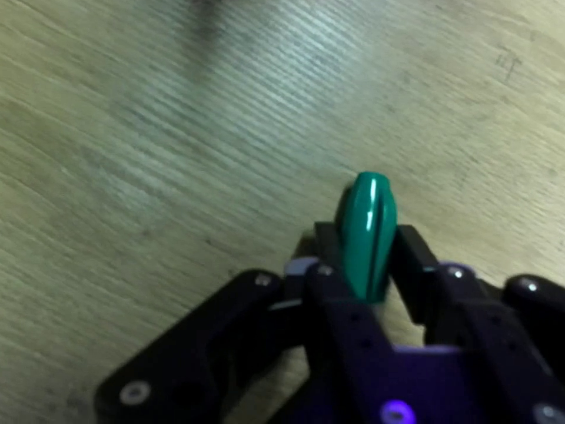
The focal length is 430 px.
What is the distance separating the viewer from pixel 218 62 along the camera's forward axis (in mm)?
184

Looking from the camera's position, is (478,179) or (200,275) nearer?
(200,275)

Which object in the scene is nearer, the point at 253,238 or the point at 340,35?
the point at 253,238

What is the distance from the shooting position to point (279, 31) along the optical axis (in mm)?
193

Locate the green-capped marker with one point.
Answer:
(371, 204)

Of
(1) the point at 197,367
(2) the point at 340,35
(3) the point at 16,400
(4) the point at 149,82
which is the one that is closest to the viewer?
(1) the point at 197,367

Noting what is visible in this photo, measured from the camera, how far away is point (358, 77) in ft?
0.653

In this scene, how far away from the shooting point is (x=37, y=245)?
0.156m

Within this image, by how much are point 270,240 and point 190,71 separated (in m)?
0.078

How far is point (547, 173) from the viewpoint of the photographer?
21.8cm

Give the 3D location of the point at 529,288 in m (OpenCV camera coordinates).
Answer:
(0.067, 0.021, 0.118)

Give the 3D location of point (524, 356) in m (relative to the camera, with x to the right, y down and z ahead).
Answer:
(0.047, 0.028, 0.085)

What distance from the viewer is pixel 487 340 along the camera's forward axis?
0.298 feet

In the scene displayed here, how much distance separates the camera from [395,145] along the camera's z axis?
200 mm

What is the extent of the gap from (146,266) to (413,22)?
16.8cm

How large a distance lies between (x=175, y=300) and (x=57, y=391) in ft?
0.163

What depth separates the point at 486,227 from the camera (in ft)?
0.675

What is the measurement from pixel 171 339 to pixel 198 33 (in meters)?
0.137
